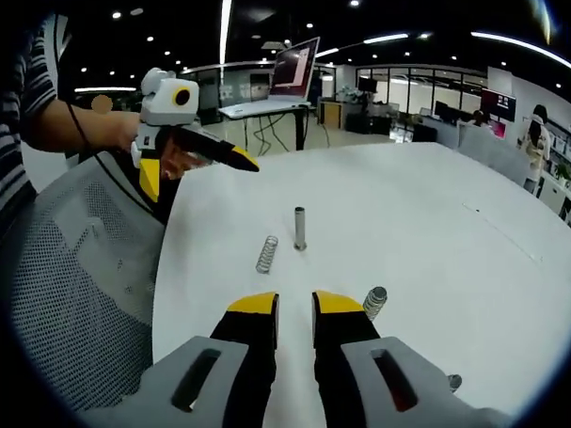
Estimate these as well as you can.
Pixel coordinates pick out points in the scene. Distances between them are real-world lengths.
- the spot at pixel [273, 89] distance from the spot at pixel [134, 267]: 0.84 meters
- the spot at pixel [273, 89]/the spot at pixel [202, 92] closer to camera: the spot at pixel [273, 89]
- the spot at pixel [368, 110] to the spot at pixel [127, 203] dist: 5.32 meters
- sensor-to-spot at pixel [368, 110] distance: 4.25 meters
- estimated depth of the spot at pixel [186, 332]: 0.15 meters
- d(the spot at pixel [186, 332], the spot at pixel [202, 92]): 5.92 meters
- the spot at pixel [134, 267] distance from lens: 0.21 meters
